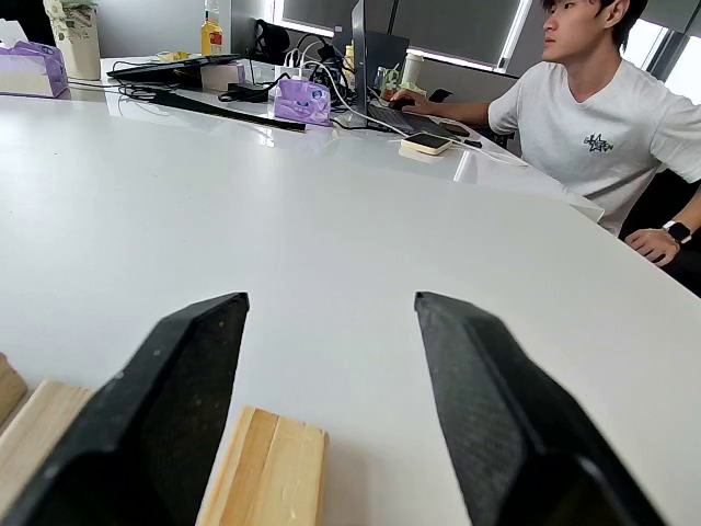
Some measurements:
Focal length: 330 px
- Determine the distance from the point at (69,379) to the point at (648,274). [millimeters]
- About 495 millimetres.
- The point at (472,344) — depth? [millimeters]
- About 66 millimetres.
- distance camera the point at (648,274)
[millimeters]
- About 356 millimetres.
